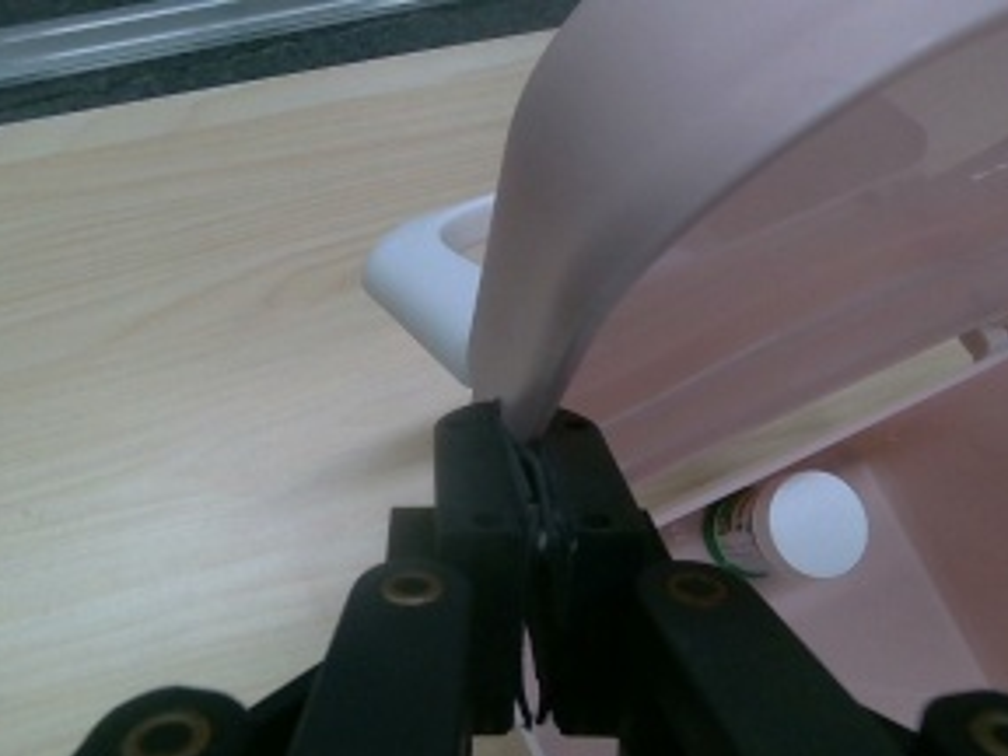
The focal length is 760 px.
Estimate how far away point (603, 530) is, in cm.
7.8
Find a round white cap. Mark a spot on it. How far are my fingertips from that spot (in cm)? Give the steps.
Where the fingertips would meet: pixel (502, 470), depth ≈ 11.4 cm
Round white cap: pixel (817, 512), depth ≈ 28.2 cm
Forward = object depth - fingertip depth = 28.2 - 11.4 = 16.8 cm
Right of the fingertips ≈ 13.2 cm
Down from the fingertips ≈ 2.7 cm
Total distance = sqrt(forward^2 + right^2 + down^2) = sqrt(16.8^2 + 13.2^2 + 2.7^2) = 21.5 cm
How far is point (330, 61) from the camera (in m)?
1.11
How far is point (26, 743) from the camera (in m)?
0.29
